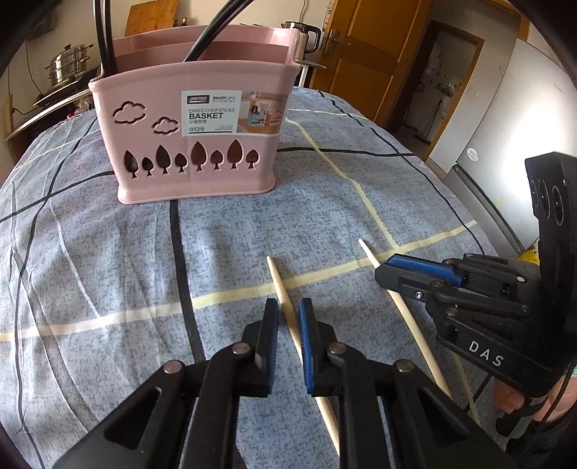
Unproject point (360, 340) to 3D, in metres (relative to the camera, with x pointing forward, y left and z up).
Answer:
(0.123, -0.046, -0.056)

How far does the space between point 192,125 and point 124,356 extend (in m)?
0.15

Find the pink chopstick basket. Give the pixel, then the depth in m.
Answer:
(195, 134), 0.128 m

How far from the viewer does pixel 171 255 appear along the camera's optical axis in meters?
0.13

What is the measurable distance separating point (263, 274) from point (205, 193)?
83 millimetres

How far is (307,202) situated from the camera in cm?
18.4

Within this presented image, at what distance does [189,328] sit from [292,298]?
6.3 centimetres

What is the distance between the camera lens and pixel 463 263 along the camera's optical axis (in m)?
0.12

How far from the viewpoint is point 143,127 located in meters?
0.11

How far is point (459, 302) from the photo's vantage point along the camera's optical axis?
0.290ft

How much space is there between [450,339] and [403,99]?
336.3 centimetres

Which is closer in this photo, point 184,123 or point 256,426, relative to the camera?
point 256,426

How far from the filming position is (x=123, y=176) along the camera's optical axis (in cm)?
13.4

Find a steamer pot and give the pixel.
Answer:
[70,69]

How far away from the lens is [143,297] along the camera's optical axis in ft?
0.36

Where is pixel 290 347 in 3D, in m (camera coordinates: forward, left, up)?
(0.114, -0.003, -0.055)

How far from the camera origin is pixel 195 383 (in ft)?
0.20

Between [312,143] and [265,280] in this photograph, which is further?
[312,143]
